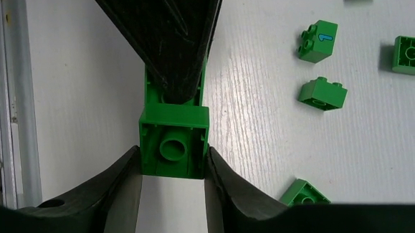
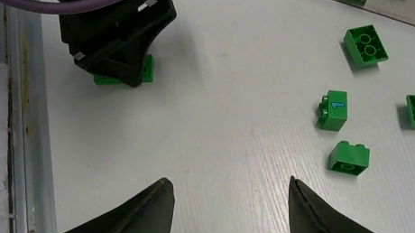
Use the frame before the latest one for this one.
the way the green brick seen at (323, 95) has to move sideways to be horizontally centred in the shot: left.
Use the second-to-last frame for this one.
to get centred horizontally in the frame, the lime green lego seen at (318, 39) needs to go left.
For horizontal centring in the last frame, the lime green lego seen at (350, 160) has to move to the left.
